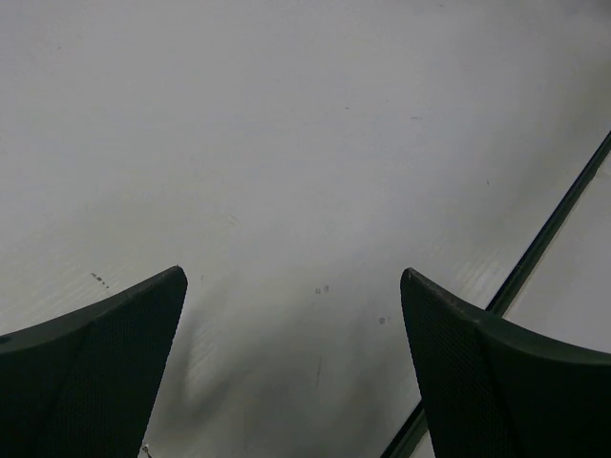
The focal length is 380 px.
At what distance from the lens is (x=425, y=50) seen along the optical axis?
0.321 metres

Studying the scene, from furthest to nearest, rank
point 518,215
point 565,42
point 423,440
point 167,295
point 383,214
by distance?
point 565,42
point 518,215
point 383,214
point 423,440
point 167,295

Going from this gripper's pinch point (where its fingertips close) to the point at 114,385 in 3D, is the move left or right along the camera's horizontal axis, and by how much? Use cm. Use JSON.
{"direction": "left", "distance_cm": 4.3}

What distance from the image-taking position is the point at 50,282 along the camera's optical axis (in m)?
0.182

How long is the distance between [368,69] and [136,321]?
0.860 feet

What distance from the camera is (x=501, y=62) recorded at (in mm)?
344

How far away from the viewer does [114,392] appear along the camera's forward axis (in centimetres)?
9.5

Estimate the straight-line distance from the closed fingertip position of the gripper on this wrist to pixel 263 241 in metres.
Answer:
0.073

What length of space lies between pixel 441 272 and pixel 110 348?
20.3 centimetres

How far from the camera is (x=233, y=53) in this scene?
26.5 centimetres

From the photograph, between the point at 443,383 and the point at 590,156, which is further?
the point at 590,156

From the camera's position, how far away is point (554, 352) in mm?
69

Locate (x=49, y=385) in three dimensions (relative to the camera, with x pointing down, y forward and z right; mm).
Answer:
(29, 71, -49)

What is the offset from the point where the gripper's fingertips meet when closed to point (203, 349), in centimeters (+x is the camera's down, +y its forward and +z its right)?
(4.3, 4.0, -4.5)

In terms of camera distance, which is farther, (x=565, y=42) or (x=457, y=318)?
(x=565, y=42)

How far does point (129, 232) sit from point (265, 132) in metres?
0.106

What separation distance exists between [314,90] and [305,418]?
215 mm

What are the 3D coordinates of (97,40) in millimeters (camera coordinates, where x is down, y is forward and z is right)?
(-124, 240, -134)

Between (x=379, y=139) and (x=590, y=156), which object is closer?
(x=379, y=139)

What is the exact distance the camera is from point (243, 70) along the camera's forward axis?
10.31 inches

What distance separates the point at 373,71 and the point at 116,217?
21.8cm

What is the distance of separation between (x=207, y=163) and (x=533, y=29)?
36.7 centimetres

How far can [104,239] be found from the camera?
19.6 centimetres

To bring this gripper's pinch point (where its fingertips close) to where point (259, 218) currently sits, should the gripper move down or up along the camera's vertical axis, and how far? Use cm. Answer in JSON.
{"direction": "up", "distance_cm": 2.5}

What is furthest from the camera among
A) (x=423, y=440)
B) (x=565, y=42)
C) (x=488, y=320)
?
(x=565, y=42)

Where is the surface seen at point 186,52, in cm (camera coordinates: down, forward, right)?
(-12.3, 25.4, -8.1)

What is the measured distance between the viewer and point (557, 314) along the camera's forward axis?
0.247 m
